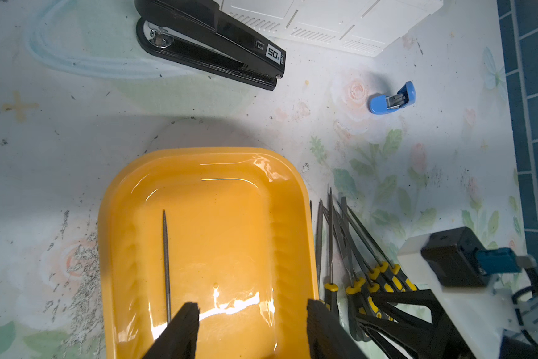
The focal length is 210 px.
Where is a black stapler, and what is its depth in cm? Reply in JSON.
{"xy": [208, 36], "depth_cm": 18.7}
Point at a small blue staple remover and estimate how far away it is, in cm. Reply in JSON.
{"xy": [392, 99], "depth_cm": 30.7}
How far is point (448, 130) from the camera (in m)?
0.376
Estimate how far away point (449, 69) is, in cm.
38.5
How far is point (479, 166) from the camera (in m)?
0.404
